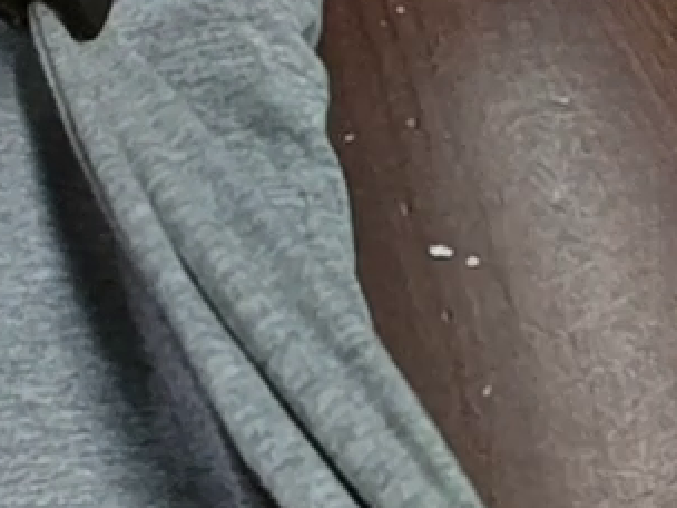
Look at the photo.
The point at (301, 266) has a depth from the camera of 5.4 inches.
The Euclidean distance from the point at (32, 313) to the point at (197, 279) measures 1.4 inches.
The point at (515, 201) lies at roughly 6.5 inches from the camera.
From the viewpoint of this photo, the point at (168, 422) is 5.4 inches away.
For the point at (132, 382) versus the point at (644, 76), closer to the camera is the point at (132, 382).
